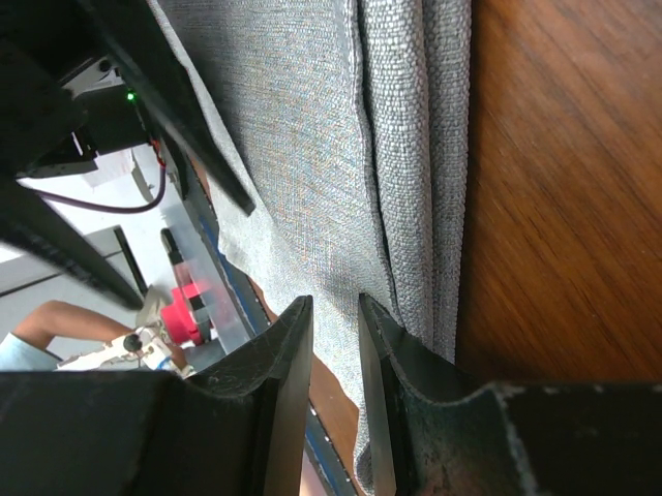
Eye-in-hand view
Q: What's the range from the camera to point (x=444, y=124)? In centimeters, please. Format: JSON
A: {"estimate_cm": 8.0}
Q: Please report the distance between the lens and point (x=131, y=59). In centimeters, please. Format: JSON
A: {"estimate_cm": 12.6}
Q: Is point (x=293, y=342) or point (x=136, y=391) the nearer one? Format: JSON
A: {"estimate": "point (x=136, y=391)"}
